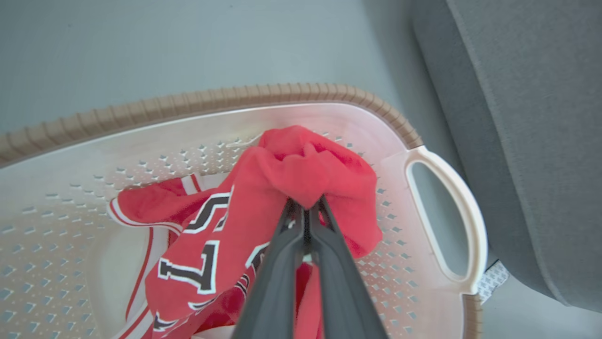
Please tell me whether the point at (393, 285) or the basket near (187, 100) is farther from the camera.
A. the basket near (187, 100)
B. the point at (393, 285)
B
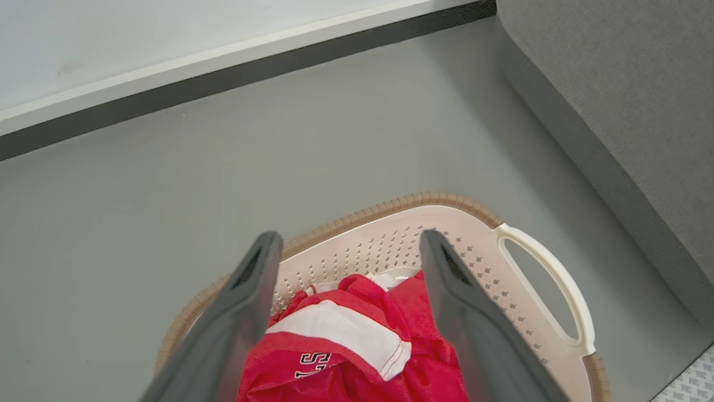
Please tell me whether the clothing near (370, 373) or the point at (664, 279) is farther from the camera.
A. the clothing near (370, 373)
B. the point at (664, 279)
B
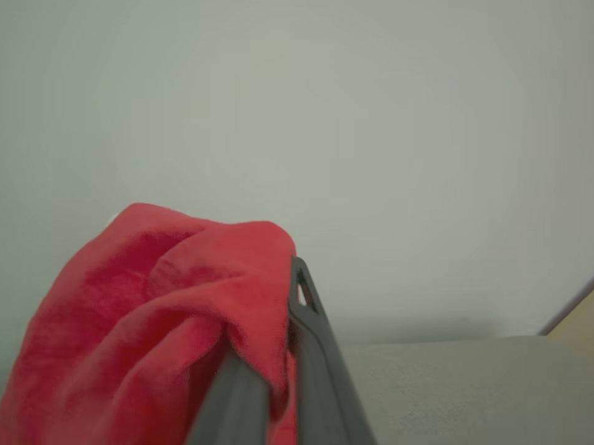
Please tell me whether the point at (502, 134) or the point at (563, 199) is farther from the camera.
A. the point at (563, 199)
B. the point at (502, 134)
A
